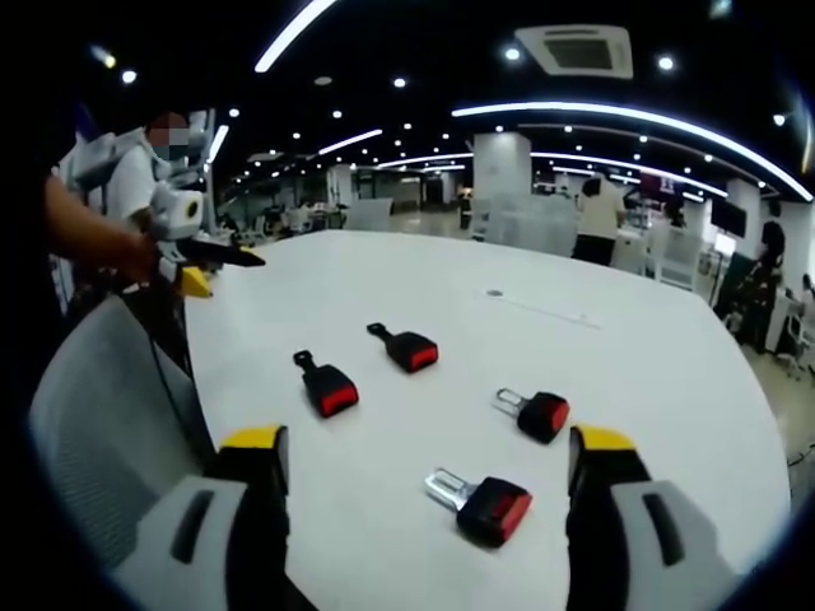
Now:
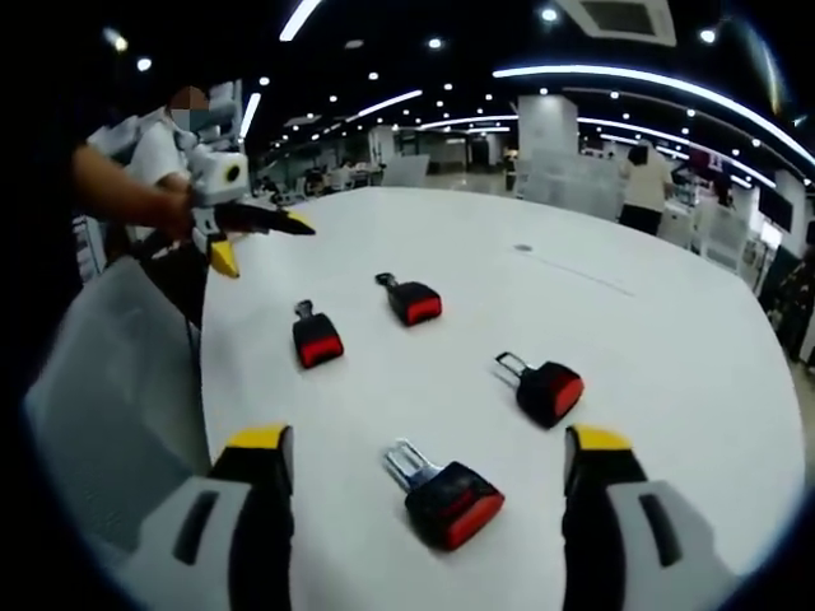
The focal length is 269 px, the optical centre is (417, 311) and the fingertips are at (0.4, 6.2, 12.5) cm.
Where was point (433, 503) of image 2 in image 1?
[481, 510]
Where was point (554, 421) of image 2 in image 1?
[551, 438]
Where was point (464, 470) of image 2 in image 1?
[498, 481]
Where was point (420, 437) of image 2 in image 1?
[449, 464]
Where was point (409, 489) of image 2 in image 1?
[452, 506]
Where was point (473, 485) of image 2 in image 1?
[509, 491]
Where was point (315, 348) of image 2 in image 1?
[333, 398]
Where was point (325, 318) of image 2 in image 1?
[334, 370]
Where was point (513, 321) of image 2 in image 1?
[500, 361]
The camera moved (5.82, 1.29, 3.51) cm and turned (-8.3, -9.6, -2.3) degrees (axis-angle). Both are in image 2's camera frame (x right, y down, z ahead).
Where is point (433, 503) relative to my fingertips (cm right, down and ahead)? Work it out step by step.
In image 1: (481, 510)
Lens distortion: too large to triangulate
Depth ~ 12.4 cm
Right of the camera ~ 0.9 cm
Down from the camera ~ 10.9 cm
Offset = (right, down, depth) - fingertips = (0.9, 10.9, 12.4) - (0.4, 6.2, 12.5) = (0.5, 4.7, -0.1) cm
Is that point where the fingertips would close? no
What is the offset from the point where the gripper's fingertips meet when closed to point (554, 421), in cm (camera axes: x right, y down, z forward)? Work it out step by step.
In image 1: (551, 438)
Lens distortion: too large to triangulate
Depth ~ 17.7 cm
Right of the camera ~ 10.7 cm
Down from the camera ~ 8.6 cm
Offset = (right, down, depth) - fingertips = (10.7, 8.6, 17.7) - (0.4, 6.2, 12.5) = (10.3, 2.4, 5.2) cm
Is that point where the fingertips would close? no
